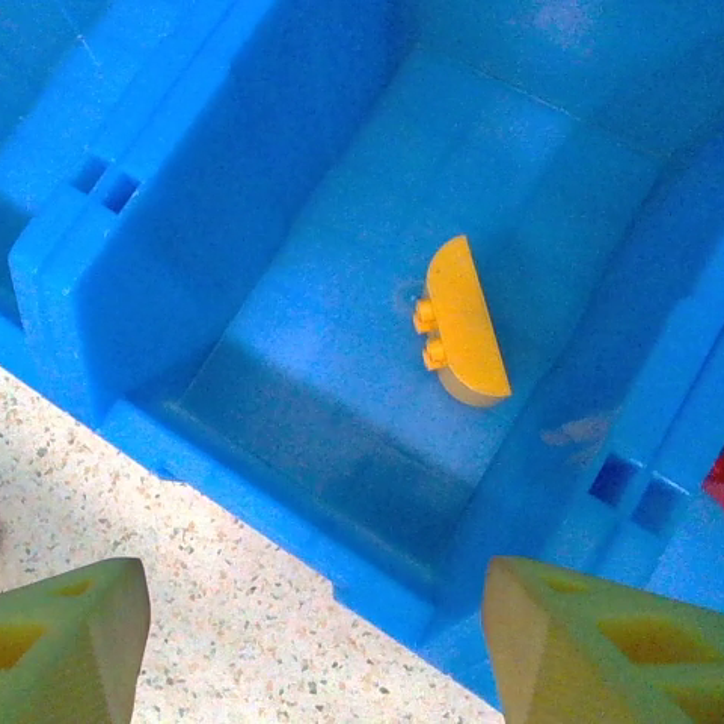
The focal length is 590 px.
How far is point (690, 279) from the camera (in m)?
0.142
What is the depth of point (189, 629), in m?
0.243
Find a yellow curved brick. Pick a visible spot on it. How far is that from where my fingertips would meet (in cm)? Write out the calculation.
Where the fingertips would meet: at (314, 587), depth ≈ 9.3 cm
Yellow curved brick: at (465, 323), depth ≈ 21.5 cm
Ahead = object depth − fingertip depth = 21.5 − 9.3 = 12.2 cm
Right of the fingertips ≈ 5.7 cm
Down from the fingertips ≈ -5.1 cm
Total distance = √(ahead² + right² + down²) = √(12.2² + 5.7² + (-5.1)²) = 14.4 cm
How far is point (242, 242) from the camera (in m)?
0.227
